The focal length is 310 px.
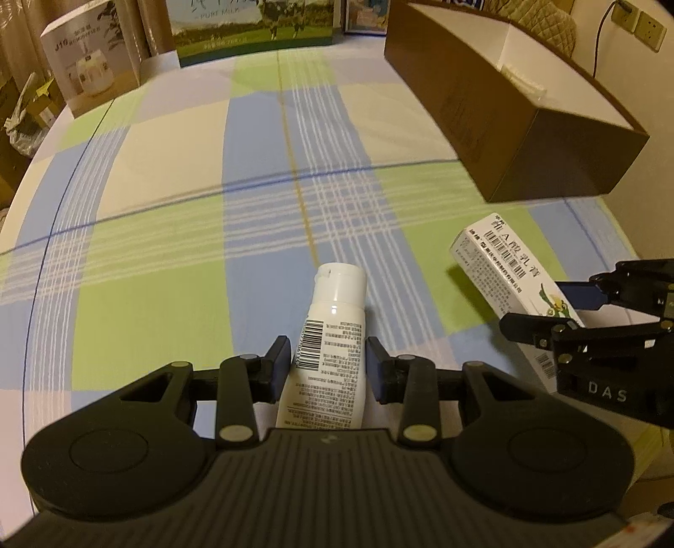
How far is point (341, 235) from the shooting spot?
0.252 meters

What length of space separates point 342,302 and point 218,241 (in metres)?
0.140

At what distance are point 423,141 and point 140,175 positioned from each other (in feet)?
1.035

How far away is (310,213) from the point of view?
0.864 ft

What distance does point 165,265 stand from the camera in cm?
23.5

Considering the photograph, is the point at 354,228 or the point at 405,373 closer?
the point at 405,373

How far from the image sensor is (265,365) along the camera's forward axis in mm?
110

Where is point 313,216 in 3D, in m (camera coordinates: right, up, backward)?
(-0.013, 0.043, -0.262)

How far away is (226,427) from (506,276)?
173 mm

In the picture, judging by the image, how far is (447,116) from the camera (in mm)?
308

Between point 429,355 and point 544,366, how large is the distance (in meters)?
0.081

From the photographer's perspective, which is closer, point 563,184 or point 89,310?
point 89,310

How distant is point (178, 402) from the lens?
0.070 meters

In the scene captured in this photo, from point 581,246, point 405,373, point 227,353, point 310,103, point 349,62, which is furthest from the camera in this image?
point 349,62

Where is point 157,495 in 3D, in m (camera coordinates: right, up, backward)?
(-0.030, -0.040, -0.038)

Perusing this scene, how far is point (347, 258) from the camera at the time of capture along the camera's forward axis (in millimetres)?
242

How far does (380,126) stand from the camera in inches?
12.99

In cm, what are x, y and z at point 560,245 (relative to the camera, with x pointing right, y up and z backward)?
(23.3, 2.2, -25.3)

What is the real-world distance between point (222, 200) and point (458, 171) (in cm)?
23.7

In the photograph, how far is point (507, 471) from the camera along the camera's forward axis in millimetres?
44

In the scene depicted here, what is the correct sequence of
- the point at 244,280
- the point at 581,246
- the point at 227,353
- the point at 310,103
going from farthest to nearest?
the point at 310,103
the point at 581,246
the point at 244,280
the point at 227,353

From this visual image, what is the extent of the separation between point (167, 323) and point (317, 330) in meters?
0.130

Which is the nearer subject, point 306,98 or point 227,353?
point 227,353
